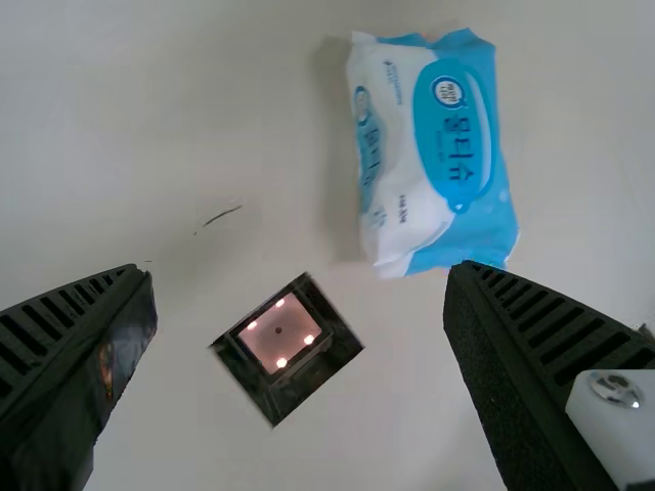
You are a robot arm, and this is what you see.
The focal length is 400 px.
> Along the viewing direction, how far away is the spot at (273, 392)?
1) 4.9 cm 2) 2.3 cm 3) 10.5 cm 4) 22.5 cm
4
> Give the depth of the spot at (145, 134) relative to the camera.
1) 22.2 cm 2) 10.2 cm
1
> The spot at (71, 427) vs the spot at (124, 258): is the first one nearer the camera?
1) Yes 2) No
1
